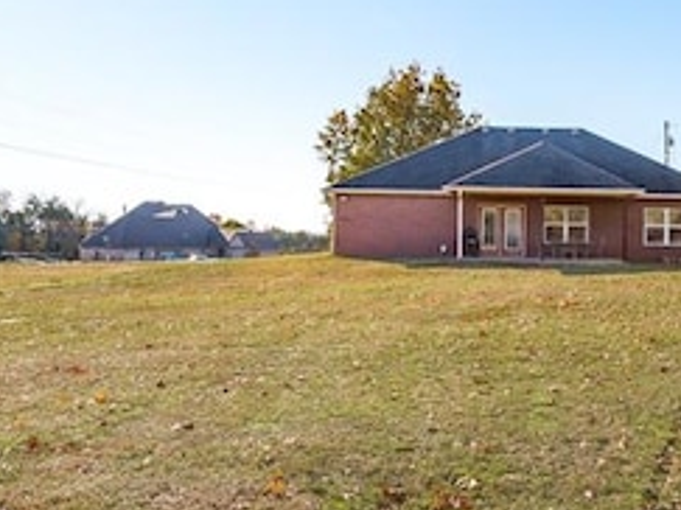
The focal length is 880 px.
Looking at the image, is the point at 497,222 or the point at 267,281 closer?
the point at 267,281

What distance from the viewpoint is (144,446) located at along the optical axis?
7.49 metres

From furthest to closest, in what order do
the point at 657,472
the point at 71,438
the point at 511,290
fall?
the point at 511,290
the point at 71,438
the point at 657,472

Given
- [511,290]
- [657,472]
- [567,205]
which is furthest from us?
[567,205]

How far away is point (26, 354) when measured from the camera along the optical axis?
12.6m

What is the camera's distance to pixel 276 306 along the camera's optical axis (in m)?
17.2

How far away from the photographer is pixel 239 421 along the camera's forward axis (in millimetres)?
8129

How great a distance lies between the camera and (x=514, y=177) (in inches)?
1165

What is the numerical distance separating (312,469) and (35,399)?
412 centimetres

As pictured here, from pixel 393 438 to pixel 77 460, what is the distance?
2.30m

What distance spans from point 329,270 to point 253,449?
18998 mm

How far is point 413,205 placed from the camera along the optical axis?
31443mm

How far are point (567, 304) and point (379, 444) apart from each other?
9105 millimetres

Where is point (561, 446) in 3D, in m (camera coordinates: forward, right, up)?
(6.62, 1.70, -1.47)

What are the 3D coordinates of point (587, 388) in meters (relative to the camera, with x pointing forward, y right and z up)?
(8.61, 2.47, -1.34)

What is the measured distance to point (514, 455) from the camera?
6493 mm

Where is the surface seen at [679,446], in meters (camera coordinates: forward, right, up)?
(6.40, 2.57, -1.48)

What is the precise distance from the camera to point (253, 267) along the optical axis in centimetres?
2889

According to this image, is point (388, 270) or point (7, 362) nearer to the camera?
point (7, 362)

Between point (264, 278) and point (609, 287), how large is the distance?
10.0 m

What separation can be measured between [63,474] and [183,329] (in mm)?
7750

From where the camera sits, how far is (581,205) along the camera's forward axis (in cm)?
3028

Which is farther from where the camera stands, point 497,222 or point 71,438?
point 497,222
